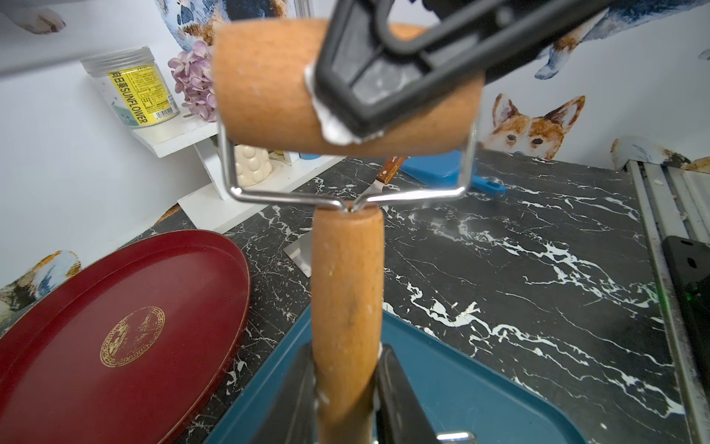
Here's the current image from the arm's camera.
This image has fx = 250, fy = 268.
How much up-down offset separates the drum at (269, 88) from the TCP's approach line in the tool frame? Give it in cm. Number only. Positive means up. 8.7
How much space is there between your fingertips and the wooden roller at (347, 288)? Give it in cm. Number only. 4.1
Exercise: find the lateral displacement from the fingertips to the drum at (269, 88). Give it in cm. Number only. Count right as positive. -1.8
